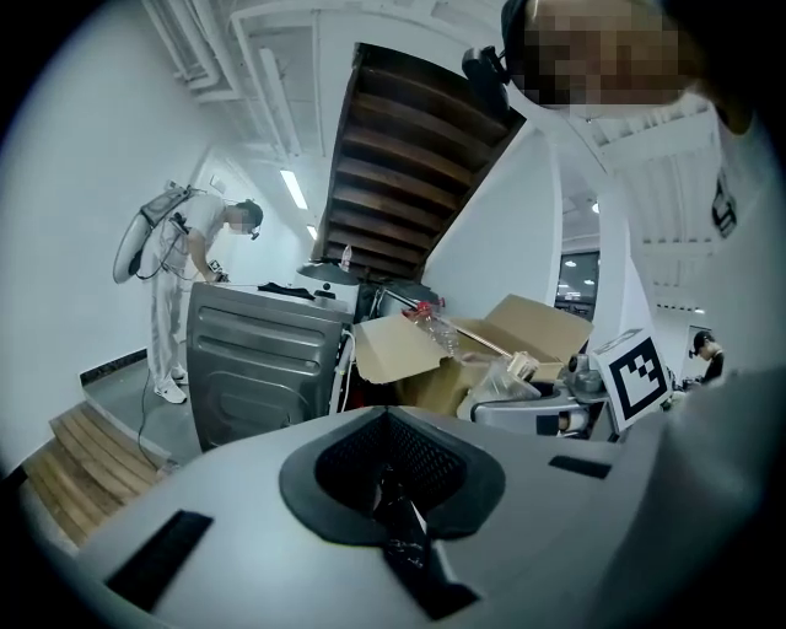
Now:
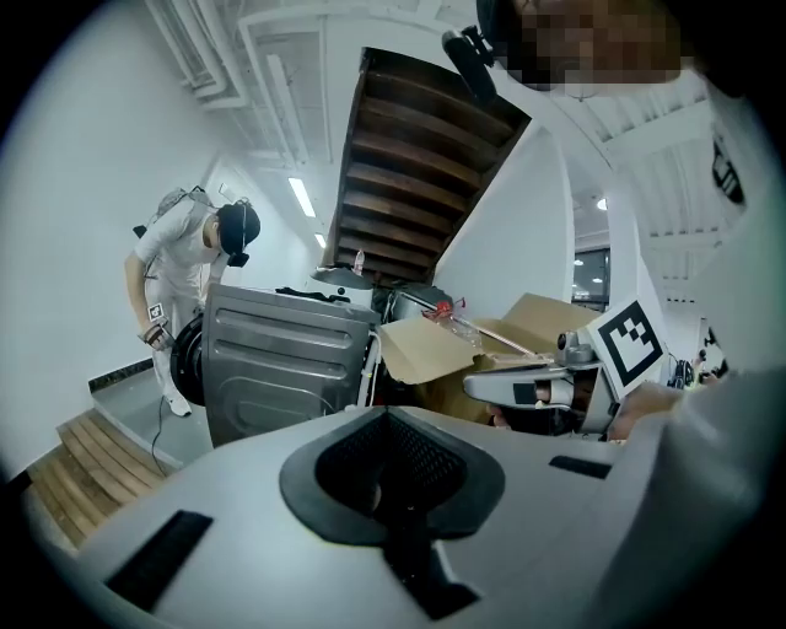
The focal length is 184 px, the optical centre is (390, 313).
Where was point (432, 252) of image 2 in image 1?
[422, 249]
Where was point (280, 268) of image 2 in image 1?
[271, 258]
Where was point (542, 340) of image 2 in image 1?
[520, 342]
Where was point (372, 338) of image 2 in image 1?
[347, 337]
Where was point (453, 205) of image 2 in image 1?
[444, 203]
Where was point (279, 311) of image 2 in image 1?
[259, 310]
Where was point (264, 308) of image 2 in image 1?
[245, 308]
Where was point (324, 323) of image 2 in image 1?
[301, 323]
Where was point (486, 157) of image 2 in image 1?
[479, 156]
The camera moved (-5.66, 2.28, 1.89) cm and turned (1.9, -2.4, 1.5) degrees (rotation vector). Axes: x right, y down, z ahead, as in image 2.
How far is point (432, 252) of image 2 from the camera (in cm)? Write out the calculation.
In image 1: (422, 249)
Lens distortion: small
Without the rotation = (422, 249) rotated by (-1.9, 2.4, -1.5) degrees = (428, 254)
Parallax in x = 428 - 432 = -4 px, too small to triangulate
Depth ≈ 219.1 cm
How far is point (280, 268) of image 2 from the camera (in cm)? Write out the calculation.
In image 1: (271, 258)
Lens distortion: too large to triangulate
Depth ≈ 356.2 cm
